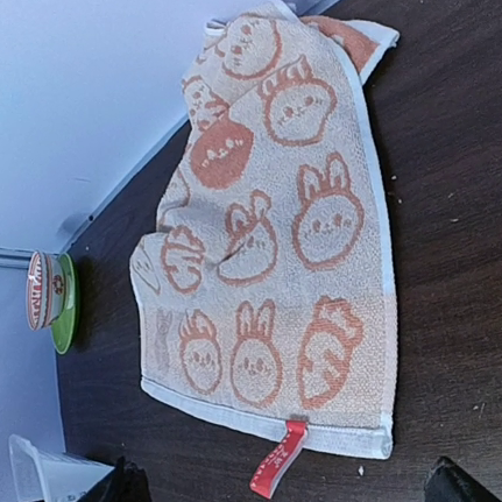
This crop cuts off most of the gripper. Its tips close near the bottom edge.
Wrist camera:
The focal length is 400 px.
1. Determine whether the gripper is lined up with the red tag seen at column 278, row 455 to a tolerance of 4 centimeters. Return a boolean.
False
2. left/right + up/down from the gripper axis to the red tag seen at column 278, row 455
0.2 centimeters to the left, 8.8 centimeters down.
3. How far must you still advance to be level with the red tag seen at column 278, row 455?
8.4 centimeters.
